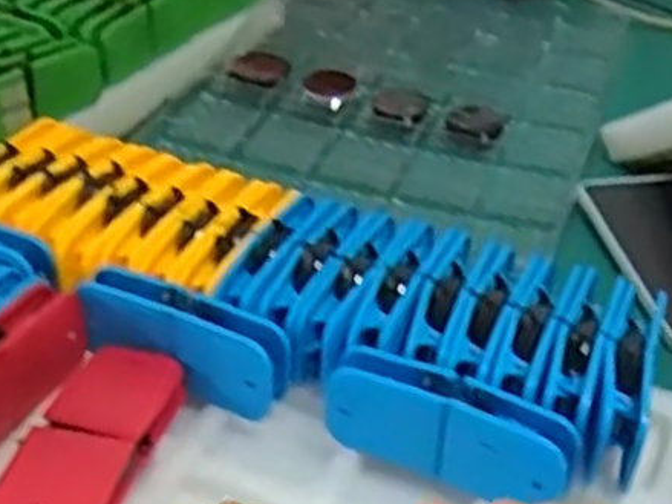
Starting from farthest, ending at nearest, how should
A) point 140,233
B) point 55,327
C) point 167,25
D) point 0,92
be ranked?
point 167,25, point 0,92, point 140,233, point 55,327

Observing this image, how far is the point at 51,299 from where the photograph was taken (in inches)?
19.40

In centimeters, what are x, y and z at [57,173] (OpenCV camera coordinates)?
(-15.5, -4.4, 58.1)

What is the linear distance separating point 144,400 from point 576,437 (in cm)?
19.2

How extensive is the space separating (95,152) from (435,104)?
0.292m

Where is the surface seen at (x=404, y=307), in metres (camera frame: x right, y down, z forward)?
(0.033, 0.026, 0.493)

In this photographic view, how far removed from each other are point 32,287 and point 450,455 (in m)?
0.212

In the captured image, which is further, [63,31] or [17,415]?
[63,31]

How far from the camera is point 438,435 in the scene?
0.446m

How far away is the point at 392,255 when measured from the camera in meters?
0.526

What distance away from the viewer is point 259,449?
483 millimetres

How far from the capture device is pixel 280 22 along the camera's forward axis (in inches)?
35.30

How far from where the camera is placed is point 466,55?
2.820 feet

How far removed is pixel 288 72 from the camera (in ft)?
2.627

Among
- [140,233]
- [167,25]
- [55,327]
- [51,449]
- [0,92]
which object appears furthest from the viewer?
[167,25]

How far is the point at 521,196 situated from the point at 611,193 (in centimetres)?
6.9

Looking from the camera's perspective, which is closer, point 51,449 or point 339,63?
point 51,449

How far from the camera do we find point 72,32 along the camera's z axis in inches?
29.48

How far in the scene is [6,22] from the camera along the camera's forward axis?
745mm

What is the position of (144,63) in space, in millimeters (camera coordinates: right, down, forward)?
(-144, -142, 786)

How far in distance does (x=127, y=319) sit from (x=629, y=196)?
0.388 m

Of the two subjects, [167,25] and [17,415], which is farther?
[167,25]

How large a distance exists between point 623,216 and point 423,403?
34.4 centimetres
